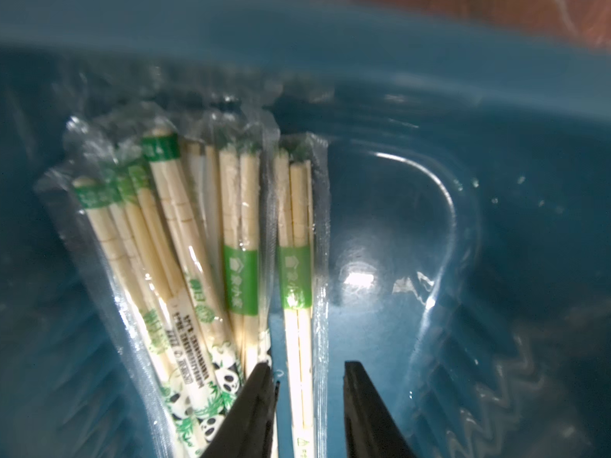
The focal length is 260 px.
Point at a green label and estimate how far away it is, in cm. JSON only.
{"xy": [241, 261], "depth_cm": 9.0}
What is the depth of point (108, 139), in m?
0.08
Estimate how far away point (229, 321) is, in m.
0.10
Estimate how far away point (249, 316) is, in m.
0.10
